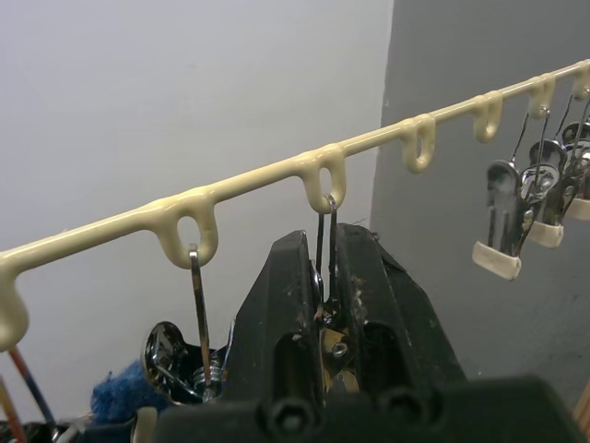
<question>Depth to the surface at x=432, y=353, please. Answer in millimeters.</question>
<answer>around 62 mm</answer>
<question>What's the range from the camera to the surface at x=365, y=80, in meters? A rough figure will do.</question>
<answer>around 0.76 m</answer>
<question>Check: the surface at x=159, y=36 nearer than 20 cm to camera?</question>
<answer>no</answer>
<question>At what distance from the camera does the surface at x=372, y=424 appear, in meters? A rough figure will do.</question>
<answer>around 0.05 m</answer>
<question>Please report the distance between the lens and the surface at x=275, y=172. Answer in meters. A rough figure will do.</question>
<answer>around 0.11 m</answer>
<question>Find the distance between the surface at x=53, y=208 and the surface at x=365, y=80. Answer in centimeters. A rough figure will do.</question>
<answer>around 63 cm</answer>
